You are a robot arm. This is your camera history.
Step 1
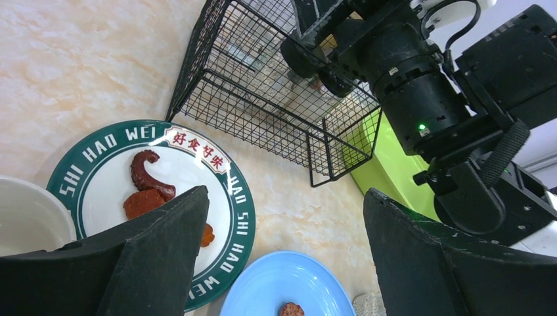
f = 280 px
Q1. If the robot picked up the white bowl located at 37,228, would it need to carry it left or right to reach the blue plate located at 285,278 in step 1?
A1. right

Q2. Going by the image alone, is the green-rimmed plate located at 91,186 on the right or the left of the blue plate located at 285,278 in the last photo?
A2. left

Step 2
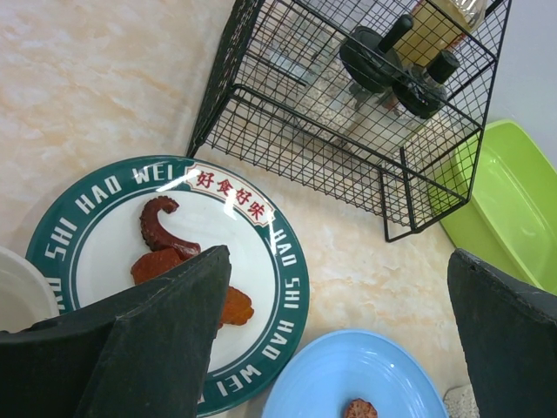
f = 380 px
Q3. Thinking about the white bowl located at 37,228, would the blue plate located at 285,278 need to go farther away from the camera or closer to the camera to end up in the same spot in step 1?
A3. closer

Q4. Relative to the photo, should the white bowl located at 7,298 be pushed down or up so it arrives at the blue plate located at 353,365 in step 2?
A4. down

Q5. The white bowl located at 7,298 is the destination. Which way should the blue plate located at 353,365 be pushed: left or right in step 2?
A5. left

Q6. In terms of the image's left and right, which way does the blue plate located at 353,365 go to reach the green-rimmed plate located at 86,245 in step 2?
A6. left

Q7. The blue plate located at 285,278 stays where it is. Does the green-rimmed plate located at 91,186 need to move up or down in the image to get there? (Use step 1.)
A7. down

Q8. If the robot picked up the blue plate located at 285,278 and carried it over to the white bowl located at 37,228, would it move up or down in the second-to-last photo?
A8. up

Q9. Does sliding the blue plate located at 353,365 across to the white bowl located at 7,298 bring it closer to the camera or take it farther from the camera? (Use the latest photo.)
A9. closer

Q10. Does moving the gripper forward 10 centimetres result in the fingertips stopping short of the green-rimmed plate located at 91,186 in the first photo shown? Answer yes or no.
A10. no

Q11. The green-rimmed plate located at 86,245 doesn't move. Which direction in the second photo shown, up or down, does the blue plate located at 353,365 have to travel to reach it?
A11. up

